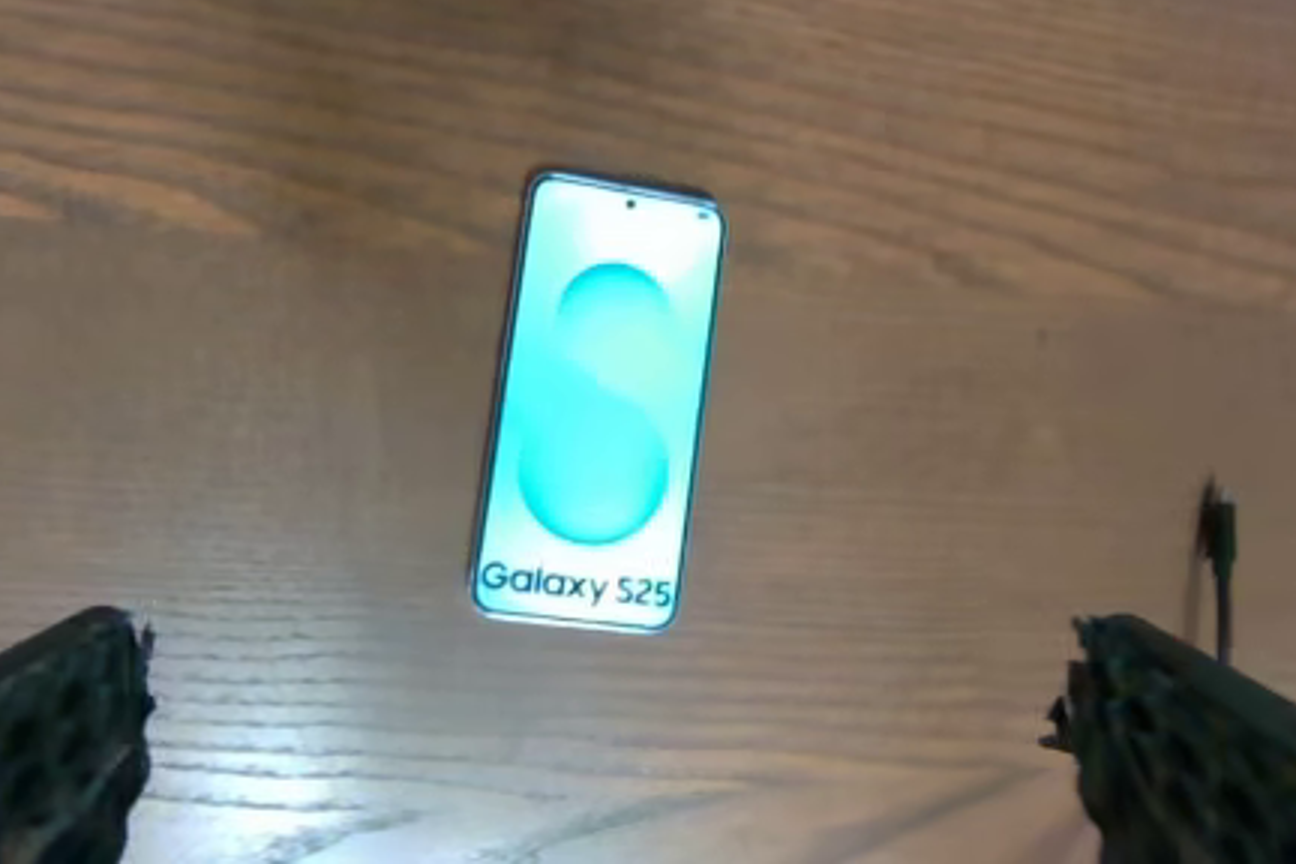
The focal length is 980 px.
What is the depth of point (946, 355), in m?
0.365
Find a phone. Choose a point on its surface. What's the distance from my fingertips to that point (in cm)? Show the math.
Where the fingertips would meet: pixel (595, 670), depth ≈ 9.5 cm
Phone: pixel (619, 238), depth ≈ 33.1 cm
Ahead = object depth − fingertip depth = 33.1 − 9.5 = 23.6 cm
Right of the fingertips ≈ 0.6 cm
Down from the fingertips ≈ -6.3 cm
Distance = √(ahead² + right² + down²) = √(23.6² + 0.6² + (-6.3)²) = 24.4 cm
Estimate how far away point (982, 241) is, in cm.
37.2
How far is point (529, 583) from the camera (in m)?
0.316
